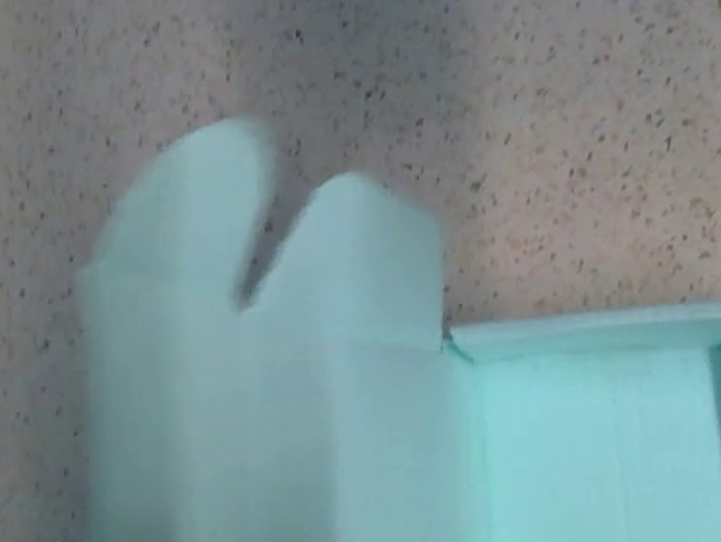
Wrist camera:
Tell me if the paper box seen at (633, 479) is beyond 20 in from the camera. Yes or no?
no
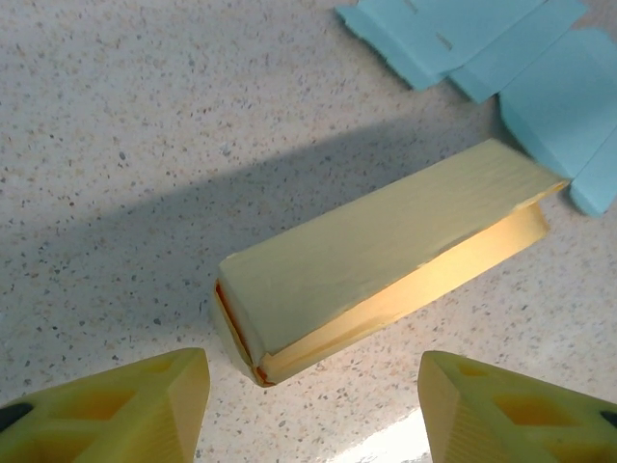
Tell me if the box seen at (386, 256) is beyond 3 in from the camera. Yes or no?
yes
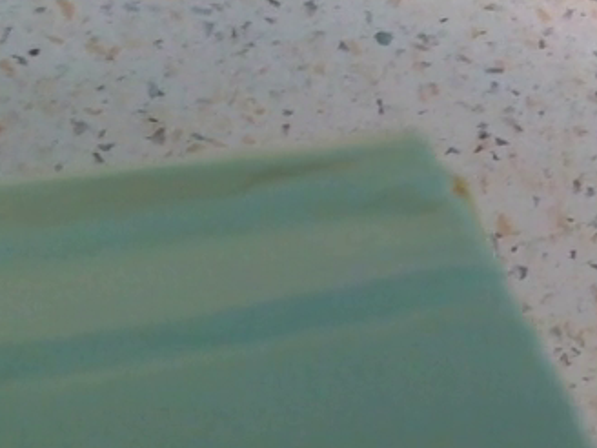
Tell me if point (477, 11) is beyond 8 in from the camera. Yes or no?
no
